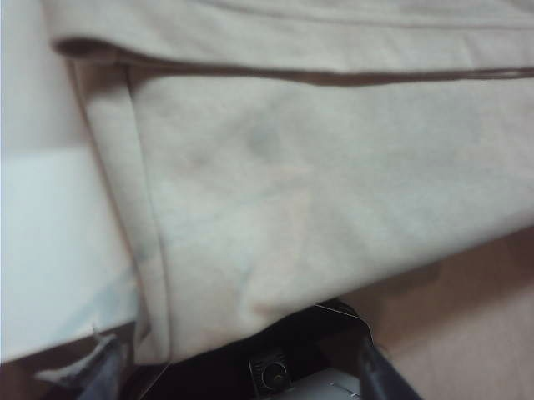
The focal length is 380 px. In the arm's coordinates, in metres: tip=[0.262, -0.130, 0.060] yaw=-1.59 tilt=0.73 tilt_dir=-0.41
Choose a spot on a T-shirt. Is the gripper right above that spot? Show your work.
T-shirt: pixel (118, 192)
Spot straight below the gripper: (217, 333)
Error right in the picture ≈ -0.033 m
Error up in the picture ≈ 0.044 m
Picture right, in the arm's axes = (cos(yaw), sin(yaw)) = (cos(-1.59), sin(-1.59)) = (-0.019, -1.000)
Picture up, in the arm's axes = (-sin(yaw), cos(yaw)) = (1.000, -0.019)
Move = error right · picture right + error up · picture up = -0.033 · (-0.019, -1.000) + 0.044 · (1.000, -0.019) = (0.045, 0.032) m
New position = tip + move = (0.262, -0.130) + (0.045, 0.032) = (0.307, -0.098) m
Distance to move = √(0.045² + 0.032²) = 0.055 m
Lined up (within 0.02 m)? 0.055 ≥ 0.02, so no
